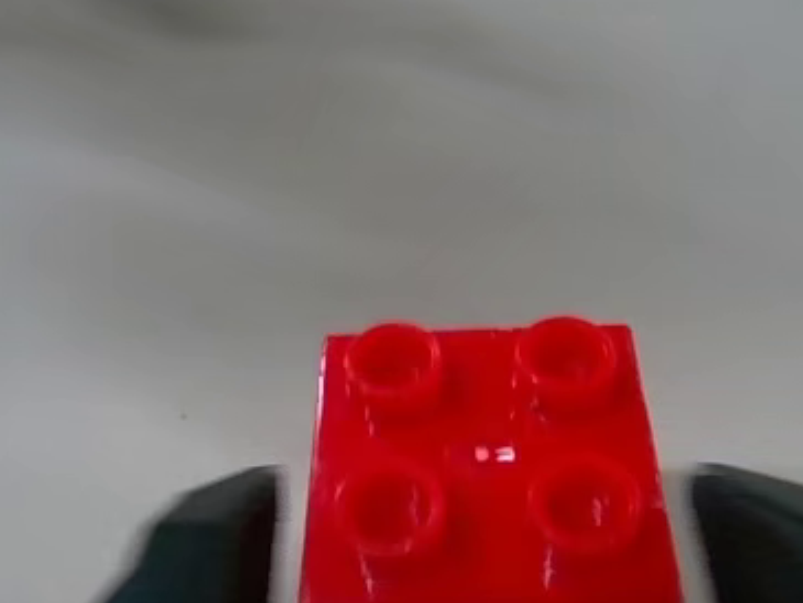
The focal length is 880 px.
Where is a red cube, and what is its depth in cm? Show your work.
Location: (491, 579)
Endpoints: (305, 538), (668, 533)
Apparent size = sqrt((668 - 305)^2 + (538 - 533)^2) = 363 px
Actual size ≈ 3.2 cm
Distance = focal length * actual size / apparent size = 880 * 3.2 / 363 = 7.8 cm
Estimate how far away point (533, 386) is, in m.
0.084
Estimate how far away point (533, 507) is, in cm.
7.5
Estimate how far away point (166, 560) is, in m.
0.082
